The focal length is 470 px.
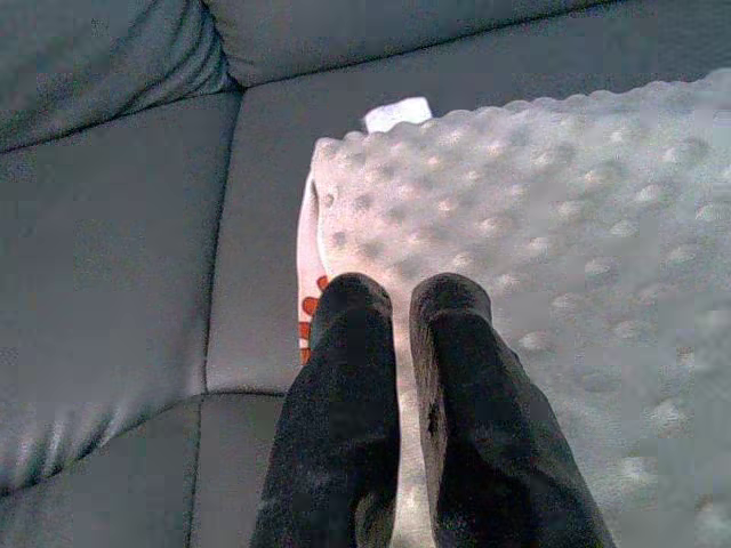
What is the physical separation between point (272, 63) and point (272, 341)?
0.819ft

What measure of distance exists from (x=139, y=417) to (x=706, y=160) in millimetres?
261

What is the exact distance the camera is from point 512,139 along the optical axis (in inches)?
6.60

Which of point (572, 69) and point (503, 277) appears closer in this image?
point (503, 277)

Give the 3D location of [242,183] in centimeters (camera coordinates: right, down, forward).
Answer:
(-8.7, -6.2, 31.7)

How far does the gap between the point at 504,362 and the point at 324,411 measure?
0.027 meters

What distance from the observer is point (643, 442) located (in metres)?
0.098

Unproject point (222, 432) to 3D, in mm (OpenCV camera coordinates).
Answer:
(-70, 75, 220)

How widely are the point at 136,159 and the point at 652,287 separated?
342 millimetres

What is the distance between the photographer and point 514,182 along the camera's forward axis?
0.517 ft

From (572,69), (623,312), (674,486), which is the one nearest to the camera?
(674,486)

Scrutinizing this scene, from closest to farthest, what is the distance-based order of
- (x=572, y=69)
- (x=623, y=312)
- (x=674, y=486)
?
(x=674, y=486)
(x=623, y=312)
(x=572, y=69)

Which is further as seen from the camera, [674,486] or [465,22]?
[465,22]

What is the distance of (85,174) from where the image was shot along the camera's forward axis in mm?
340

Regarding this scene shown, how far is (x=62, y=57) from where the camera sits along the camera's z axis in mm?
347

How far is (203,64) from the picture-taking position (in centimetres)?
37.8

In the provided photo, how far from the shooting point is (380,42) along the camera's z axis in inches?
14.03

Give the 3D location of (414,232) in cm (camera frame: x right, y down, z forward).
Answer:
(1.5, -1.4, 15.2)

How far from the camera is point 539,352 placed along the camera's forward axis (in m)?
0.115

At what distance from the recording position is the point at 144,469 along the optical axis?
0.699 ft

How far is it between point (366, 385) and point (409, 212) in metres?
0.103

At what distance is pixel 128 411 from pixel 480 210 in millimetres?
199

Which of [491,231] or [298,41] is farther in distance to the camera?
[298,41]
